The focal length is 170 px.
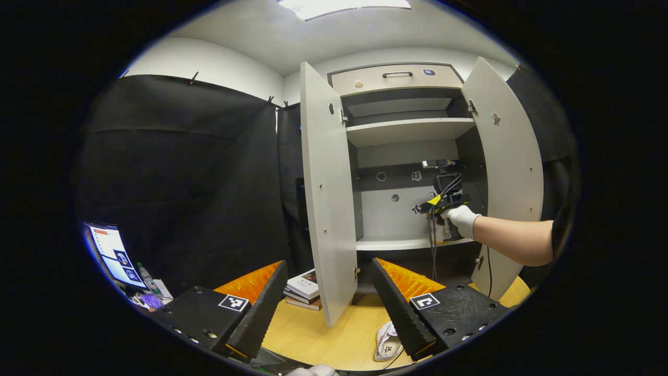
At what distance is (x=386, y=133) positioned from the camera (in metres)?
0.589

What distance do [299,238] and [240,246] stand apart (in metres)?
0.428

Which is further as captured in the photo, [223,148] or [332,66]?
[332,66]

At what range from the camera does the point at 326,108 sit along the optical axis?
0.378 meters

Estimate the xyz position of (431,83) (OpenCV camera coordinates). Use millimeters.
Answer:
(353, -430, 400)

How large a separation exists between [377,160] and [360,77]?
1.389 feet

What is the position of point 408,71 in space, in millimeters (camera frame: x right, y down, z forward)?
(279, -488, 415)

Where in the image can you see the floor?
(323, 339)

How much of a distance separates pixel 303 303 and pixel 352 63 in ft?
7.267

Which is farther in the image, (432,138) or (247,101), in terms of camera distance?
(247,101)

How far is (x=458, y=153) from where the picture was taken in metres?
0.595

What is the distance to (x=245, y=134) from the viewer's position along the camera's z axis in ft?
2.903

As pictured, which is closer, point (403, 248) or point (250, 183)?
point (403, 248)

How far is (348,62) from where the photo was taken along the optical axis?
129.2 cm

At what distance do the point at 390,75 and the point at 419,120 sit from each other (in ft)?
0.736

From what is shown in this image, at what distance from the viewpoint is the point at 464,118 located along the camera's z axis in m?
0.400

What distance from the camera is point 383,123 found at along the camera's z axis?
508 millimetres

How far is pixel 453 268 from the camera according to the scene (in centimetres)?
49.3
